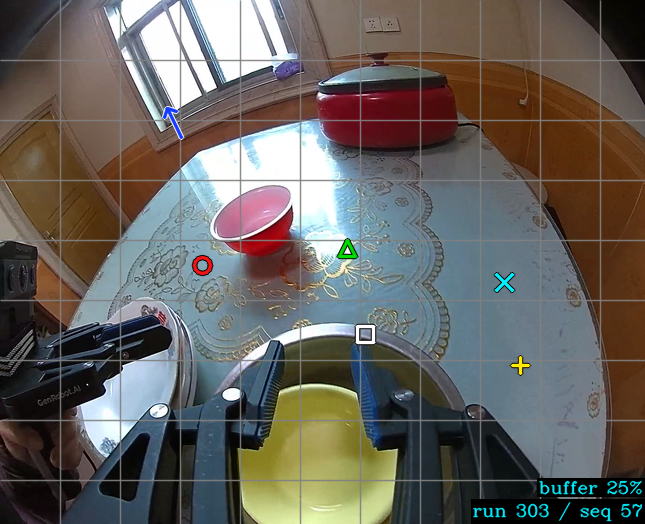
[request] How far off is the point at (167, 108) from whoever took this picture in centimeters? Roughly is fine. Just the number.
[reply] 128
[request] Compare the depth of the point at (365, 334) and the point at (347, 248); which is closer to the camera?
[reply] point at (365, 334)
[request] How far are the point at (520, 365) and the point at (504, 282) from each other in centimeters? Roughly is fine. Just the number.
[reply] 9
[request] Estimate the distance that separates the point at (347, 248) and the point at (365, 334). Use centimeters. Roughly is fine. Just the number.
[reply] 15
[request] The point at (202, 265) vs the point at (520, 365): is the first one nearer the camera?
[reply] nope
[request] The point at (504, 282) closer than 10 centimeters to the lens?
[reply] nope
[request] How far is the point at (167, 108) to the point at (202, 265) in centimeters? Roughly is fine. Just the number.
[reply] 185
